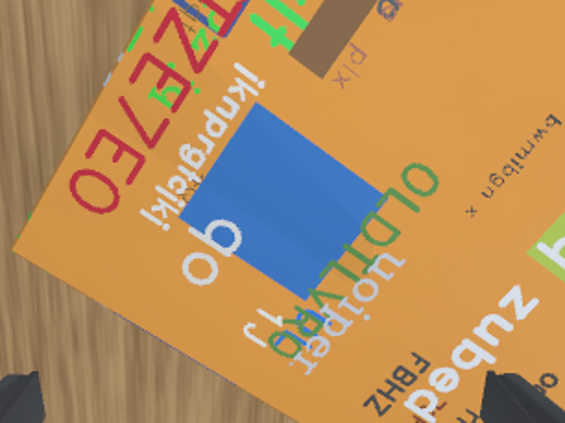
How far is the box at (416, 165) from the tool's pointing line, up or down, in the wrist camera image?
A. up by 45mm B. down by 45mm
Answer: A. up by 45mm
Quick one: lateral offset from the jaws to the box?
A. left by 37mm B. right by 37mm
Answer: B. right by 37mm
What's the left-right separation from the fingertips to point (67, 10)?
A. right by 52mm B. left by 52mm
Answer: B. left by 52mm
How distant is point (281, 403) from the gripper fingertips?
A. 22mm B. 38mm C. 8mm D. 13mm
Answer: B. 38mm
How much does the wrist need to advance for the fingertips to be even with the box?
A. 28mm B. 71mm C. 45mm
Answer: A. 28mm
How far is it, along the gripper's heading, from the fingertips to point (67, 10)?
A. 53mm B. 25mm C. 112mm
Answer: A. 53mm
